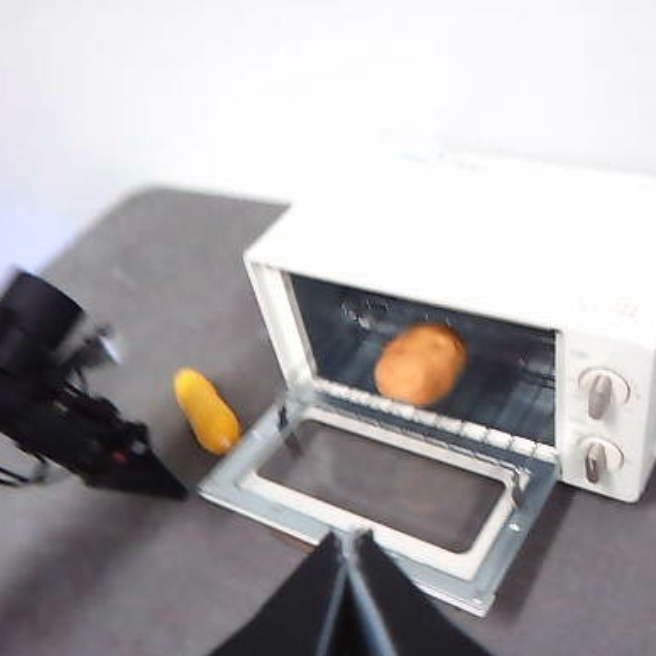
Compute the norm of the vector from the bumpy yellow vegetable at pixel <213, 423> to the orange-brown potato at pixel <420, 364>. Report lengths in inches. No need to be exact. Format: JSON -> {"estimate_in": 10}
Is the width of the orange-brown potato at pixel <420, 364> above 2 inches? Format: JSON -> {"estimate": true}
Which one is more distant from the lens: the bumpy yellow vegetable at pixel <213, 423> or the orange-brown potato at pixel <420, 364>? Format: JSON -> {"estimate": "bumpy yellow vegetable"}
